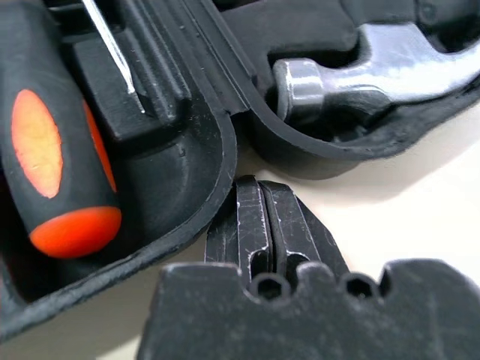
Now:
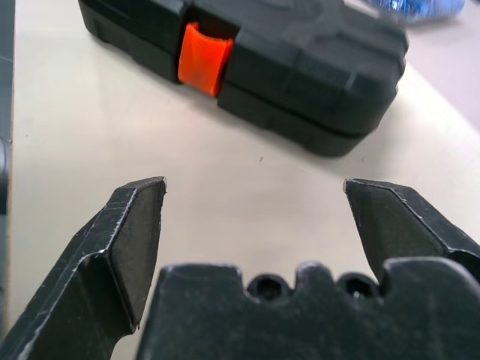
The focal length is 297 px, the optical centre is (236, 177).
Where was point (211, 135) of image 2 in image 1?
out of view
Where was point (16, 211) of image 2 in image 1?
out of view
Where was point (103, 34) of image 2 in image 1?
out of view
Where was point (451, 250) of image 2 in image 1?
on the gripper
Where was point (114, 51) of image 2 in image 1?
out of view
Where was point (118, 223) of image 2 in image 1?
on the gripper
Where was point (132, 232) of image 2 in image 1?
on the gripper
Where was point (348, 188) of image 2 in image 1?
on the gripper
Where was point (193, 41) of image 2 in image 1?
out of view
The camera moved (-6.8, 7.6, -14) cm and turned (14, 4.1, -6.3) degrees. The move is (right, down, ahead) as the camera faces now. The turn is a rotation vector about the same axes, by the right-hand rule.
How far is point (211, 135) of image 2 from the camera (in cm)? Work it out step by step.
Same point in image 1: out of view, so can't triangulate
Depth ≈ 18.5 cm
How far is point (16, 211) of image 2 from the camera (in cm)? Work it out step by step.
Same point in image 1: out of view, so can't triangulate
Depth ≈ 13.1 cm
